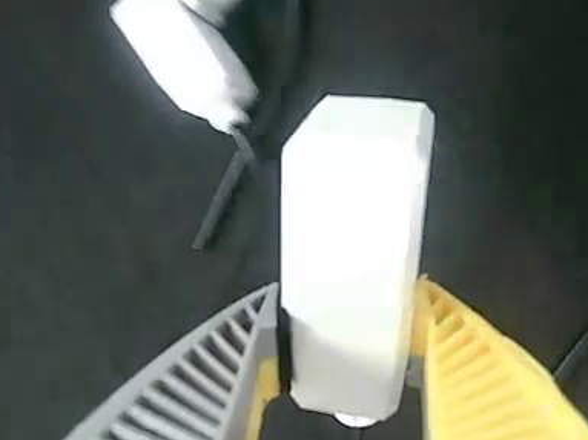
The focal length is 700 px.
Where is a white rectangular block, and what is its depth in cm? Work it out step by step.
Pixel: (356, 158)
Edges: (281, 247), (419, 263)
Size in pixels = √((419 − 281)² + (263 − 247)²) = 139 px
Actual size ≈ 2.3 cm
Depth = focal length × actual size / size in pixels = 700 × 2.3 / 139 = 11.6 cm
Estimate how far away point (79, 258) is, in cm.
26.8
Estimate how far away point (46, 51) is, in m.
0.290
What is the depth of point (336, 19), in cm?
23.9
